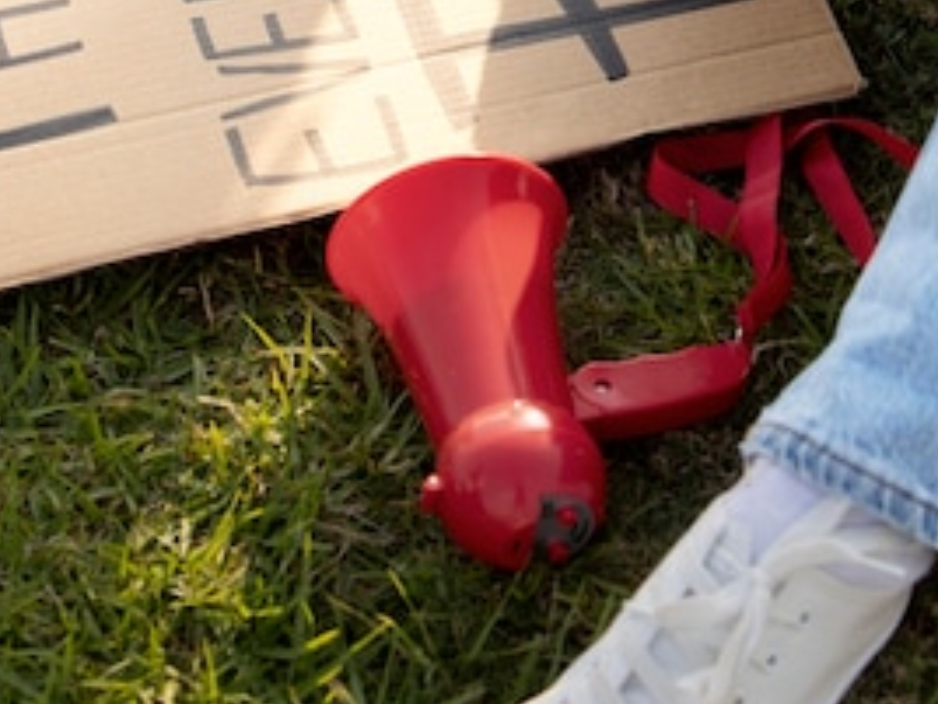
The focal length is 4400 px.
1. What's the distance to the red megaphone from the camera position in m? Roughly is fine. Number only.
2.1
